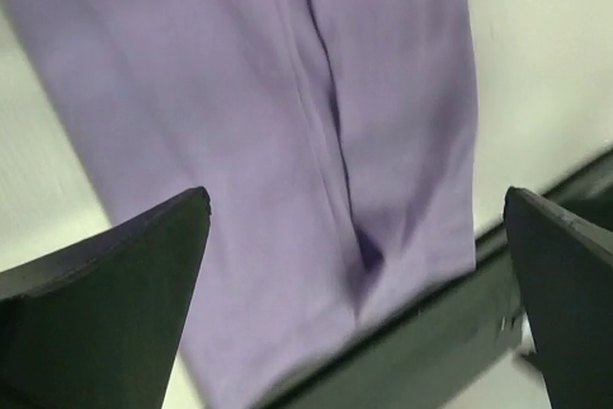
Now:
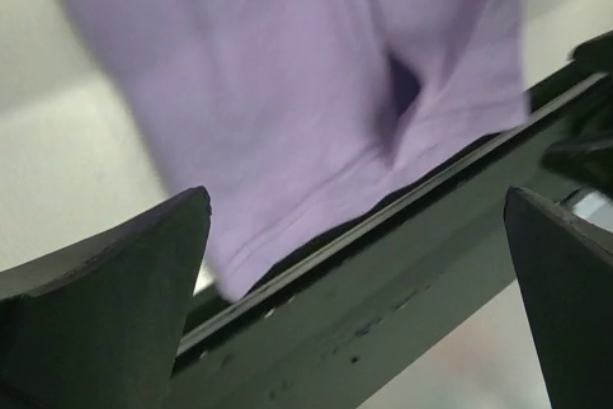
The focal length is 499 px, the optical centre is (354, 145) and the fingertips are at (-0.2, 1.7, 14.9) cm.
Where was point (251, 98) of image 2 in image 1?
[245, 274]
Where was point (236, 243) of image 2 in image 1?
[228, 384]
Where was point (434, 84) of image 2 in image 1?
[396, 248]
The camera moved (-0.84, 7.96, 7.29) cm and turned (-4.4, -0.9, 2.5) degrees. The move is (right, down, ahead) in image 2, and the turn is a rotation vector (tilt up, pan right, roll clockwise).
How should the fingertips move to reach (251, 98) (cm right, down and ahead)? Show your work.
Same point in image 1: (245, 274)
Lens distortion: small
Corrected for the turn = (245, 274) rotated by (4.4, 0.9, -2.5) degrees = (260, 238)
Shift in y = 238 − 98 = 140 px
Pixels from centre = 238 − 145 = 93 px
Depth = (focal length × move down − pixels from centre × move ahead) / shift = (499 × 7.96 − 93 × 7.29) / 140 = (3972.04 − 677.97) / 140 = 3294.07 / 140 = 23.5 cm
Right of the camera = (x − centre x) × depth / focal length = (251 − 354) × 23.5 / 499 = -4.9 cm
Down from the camera = (y − centre y) × depth / focal length = (98 − 145) × 23.5 / 499 = -2.2 cm
From the fingertips = (right, down, depth) − fingertips = (-4.9, -2.2, 23.5) − (-0.2, 1.7, 14.9) = (-4.7, -3.9, 8.6) cm
Between the fingers? no
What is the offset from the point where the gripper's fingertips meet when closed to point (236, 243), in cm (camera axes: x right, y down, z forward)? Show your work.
Same point in image 1: (228, 384)
Lens distortion: small
Corrected for the turn = (228, 384) rotated by (4.4, 0.9, -2.5) degrees = (250, 343)
Shift in y = 343 − 243 = 100 px
Pixels from centre = 343 − 145 = 198 px
Depth = (focal length × move down − pixels from centre × move ahead) / shift = (499 × 7.96 − 198 × 7.29) / 100 = (3972.04 − 1443.42) / 100 = 2528.62 / 100 = 25.3 cm
Right of the camera = (x − centre x) × depth / focal length = (236 − 354) × 25.3 / 499 = -6.0 cm
Down from the camera = (y − centre y) × depth / focal length = (243 − 145) × 25.3 / 499 = 5.0 cm
From the fingertips = (right, down, depth) − fingertips = (-6.0, 5.0, 25.3) − (-0.2, 1.7, 14.9) = (-5.8, 3.3, 10.4) cm
Between the fingers? no
